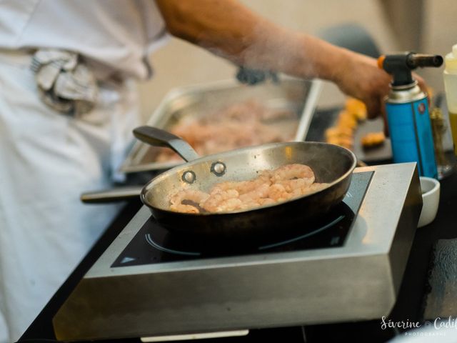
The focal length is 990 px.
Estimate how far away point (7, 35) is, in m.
1.71
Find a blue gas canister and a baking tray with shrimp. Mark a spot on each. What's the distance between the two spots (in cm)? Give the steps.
Blue gas canister: pixel (410, 112), depth: about 145.4 cm
Baking tray with shrimp: pixel (227, 119), depth: about 205.3 cm
Offset across the image: about 27.1 cm
Depth offset = 205.3 - 145.4 = 59.9 cm
Distance = sqrt(offset across the image^2 + depth offset^2) = sqrt(27.1^2 + 59.9^2) = 65.7 cm
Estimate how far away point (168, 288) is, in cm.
119.5
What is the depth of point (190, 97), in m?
2.17
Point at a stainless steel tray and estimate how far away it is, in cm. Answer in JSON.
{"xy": [220, 98], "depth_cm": 217.7}
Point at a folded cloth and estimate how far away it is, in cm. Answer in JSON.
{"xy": [64, 81], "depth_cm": 172.2}
